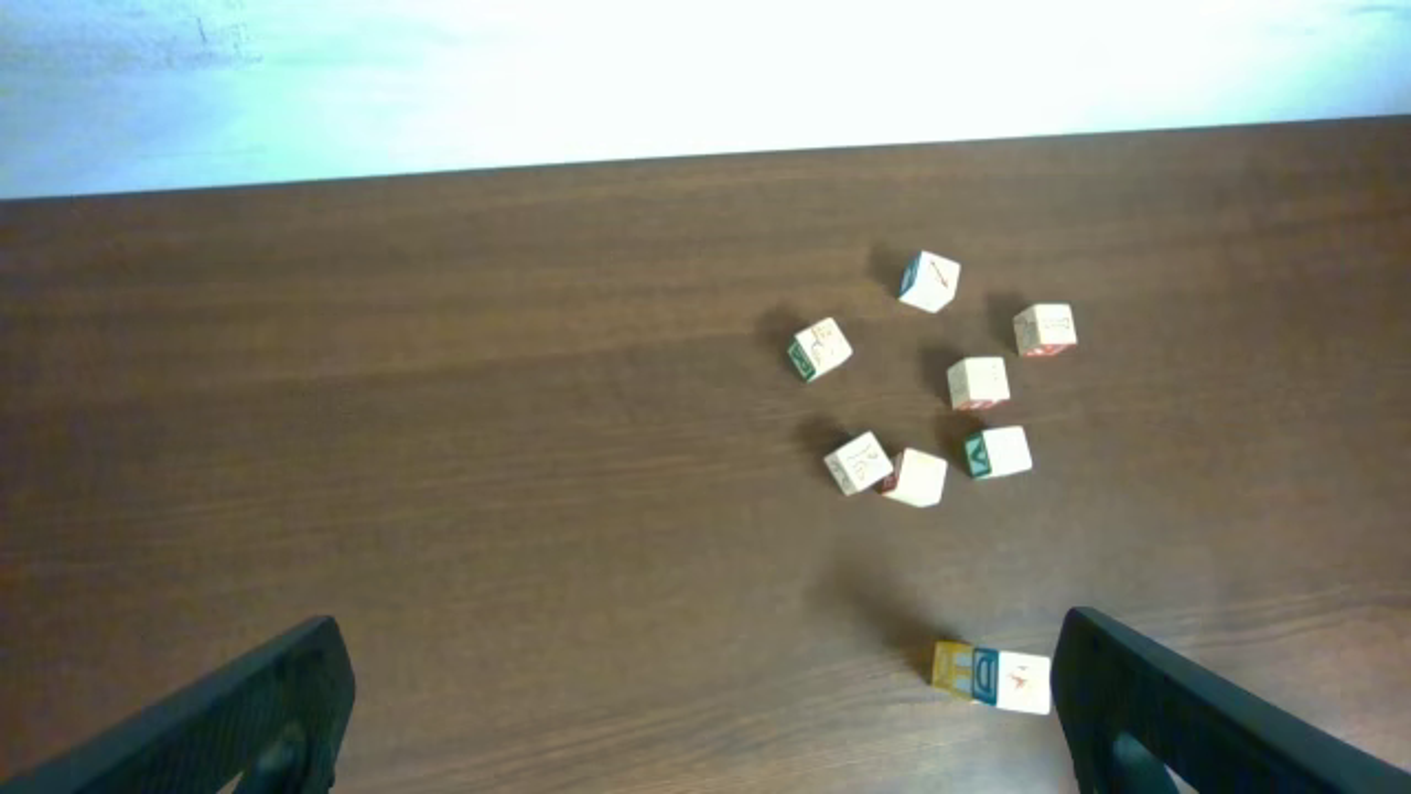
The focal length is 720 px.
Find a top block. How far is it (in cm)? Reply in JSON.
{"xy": [933, 274], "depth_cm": 52.0}
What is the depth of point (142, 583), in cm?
42.6
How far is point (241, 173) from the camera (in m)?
0.489
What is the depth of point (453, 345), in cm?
49.2
